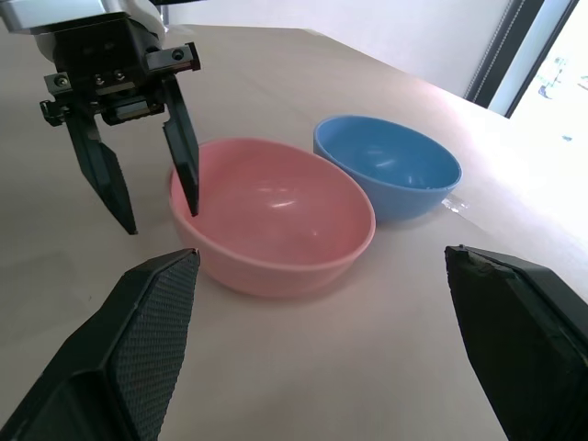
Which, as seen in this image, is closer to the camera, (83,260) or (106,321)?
(106,321)

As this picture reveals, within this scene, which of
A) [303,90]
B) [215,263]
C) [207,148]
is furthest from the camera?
[303,90]

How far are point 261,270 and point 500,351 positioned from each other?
130mm

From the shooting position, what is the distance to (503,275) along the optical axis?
0.244 feet

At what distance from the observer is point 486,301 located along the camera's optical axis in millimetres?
79

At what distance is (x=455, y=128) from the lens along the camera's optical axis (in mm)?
549

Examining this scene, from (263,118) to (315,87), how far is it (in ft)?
0.553

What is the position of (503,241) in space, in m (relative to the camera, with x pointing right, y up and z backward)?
(0.193, -0.018, -0.330)

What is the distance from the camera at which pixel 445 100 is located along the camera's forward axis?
2.328 feet

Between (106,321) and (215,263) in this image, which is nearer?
(106,321)

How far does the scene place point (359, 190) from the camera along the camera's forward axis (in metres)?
0.261

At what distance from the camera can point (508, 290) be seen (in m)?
0.071

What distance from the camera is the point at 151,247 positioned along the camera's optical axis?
23.4 cm

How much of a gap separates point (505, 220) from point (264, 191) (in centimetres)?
24.4

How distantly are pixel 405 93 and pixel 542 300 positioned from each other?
676 millimetres

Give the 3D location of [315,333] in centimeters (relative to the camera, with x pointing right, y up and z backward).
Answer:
(1.4, -6.6, -21.3)

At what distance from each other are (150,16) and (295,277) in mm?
159

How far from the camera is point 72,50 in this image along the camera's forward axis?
16.8 centimetres

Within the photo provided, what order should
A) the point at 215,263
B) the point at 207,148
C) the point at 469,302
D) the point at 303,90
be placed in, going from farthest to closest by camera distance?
1. the point at 303,90
2. the point at 207,148
3. the point at 215,263
4. the point at 469,302

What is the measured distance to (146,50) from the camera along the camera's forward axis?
0.189 meters

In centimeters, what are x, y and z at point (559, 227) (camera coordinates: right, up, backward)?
(27.3, -0.5, -36.7)

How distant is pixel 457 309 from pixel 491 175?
40.2cm
